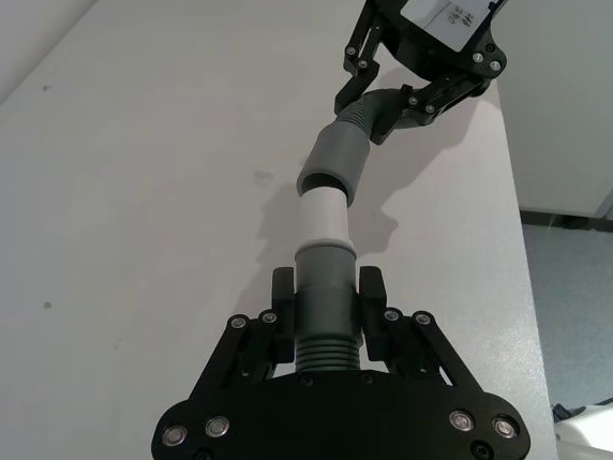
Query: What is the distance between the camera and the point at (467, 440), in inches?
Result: The depth is 3.7 in.
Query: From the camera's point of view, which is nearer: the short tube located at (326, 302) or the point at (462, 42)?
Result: That would be the short tube located at (326, 302).
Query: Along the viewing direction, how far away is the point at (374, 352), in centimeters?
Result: The depth is 14.9 cm.
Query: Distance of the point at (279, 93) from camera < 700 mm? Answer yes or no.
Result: Yes
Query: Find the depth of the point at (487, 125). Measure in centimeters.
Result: Roughly 39.8 cm from the viewpoint.
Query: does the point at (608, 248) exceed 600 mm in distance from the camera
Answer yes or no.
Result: Yes
